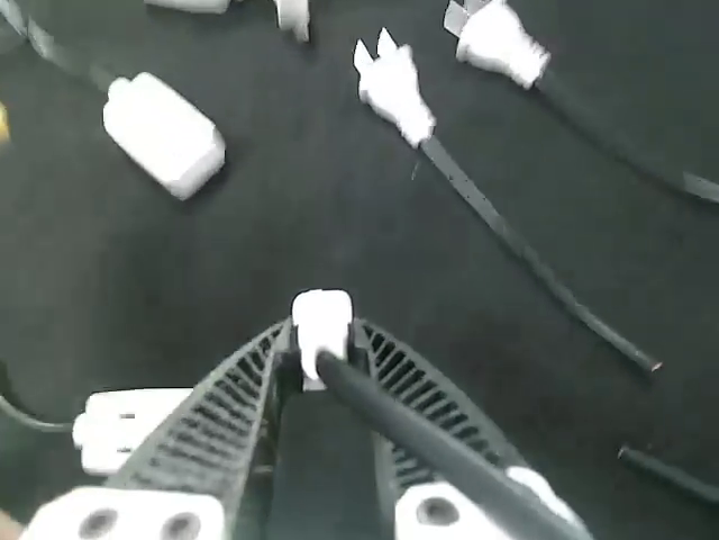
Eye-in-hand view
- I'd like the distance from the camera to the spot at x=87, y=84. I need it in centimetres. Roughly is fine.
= 25
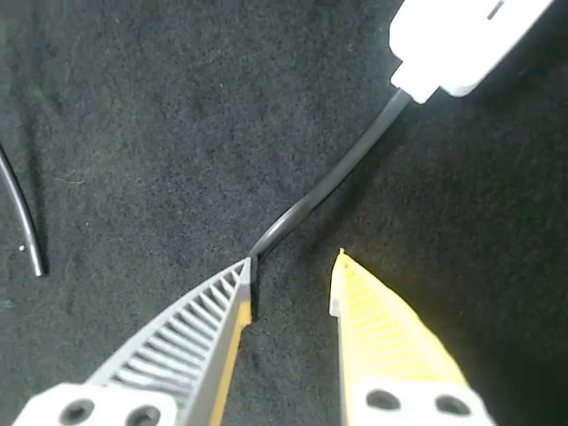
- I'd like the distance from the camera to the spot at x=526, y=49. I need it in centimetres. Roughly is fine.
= 10
